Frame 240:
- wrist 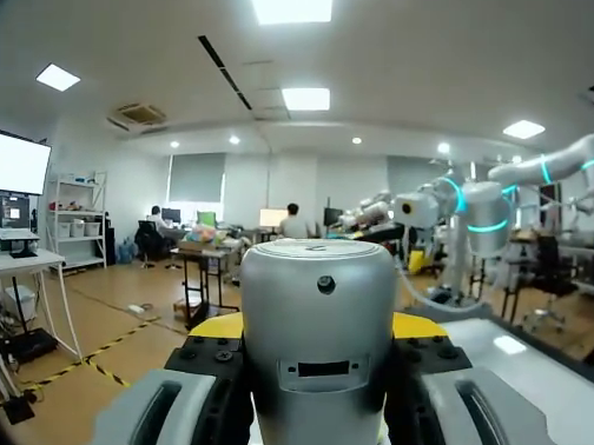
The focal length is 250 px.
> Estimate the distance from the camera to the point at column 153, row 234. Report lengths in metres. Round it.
4.5 meters
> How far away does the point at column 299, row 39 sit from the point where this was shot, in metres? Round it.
1.8 meters
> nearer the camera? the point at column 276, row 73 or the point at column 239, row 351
The point at column 239, row 351
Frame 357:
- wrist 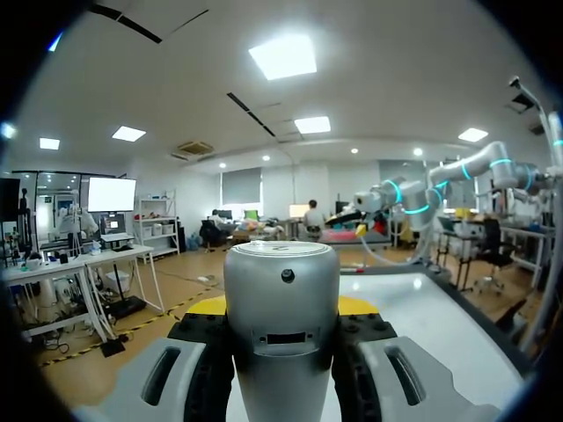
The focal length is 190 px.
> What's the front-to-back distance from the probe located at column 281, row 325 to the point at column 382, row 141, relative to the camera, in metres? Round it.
3.5 meters
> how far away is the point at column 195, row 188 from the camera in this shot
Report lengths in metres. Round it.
5.3 meters
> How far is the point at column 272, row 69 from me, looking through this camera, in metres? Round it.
1.5 meters
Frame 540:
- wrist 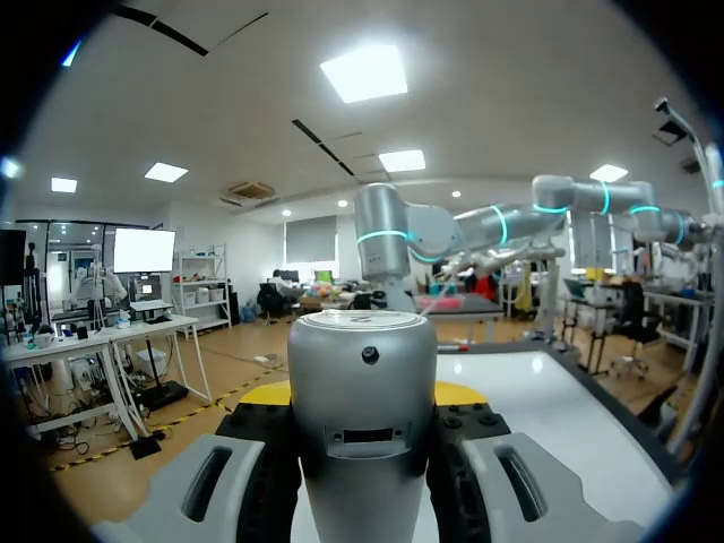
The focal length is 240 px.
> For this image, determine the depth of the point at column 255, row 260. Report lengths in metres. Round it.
5.4 meters
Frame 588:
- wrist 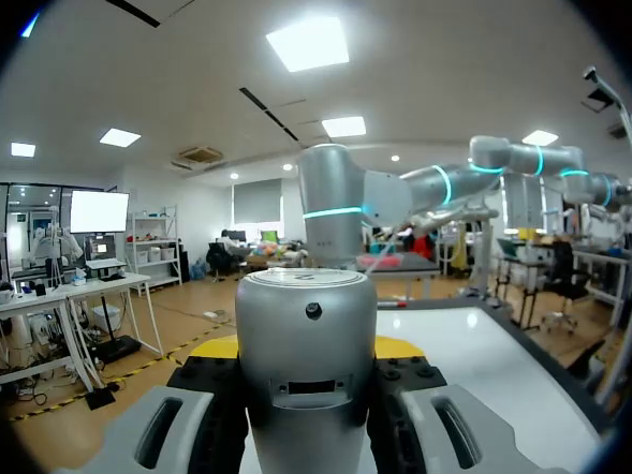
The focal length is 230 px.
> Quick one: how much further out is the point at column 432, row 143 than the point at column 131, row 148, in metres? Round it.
0.8 meters
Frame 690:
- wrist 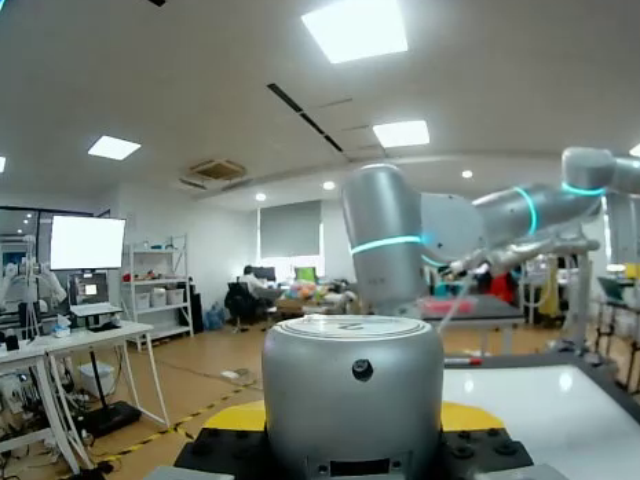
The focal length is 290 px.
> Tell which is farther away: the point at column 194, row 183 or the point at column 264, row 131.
The point at column 194, row 183
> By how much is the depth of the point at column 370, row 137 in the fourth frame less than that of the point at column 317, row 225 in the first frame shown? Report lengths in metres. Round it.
1.4 meters
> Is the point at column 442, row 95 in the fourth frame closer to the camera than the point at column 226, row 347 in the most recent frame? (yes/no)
Yes
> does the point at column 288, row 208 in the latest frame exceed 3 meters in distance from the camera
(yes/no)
Yes
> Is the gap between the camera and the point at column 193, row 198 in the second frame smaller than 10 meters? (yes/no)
Yes
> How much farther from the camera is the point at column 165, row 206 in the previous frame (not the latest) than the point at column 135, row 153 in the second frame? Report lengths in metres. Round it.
1.0 meters
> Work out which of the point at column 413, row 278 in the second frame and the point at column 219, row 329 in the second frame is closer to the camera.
The point at column 219, row 329 in the second frame
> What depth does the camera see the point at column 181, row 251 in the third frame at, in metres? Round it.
3.3 meters
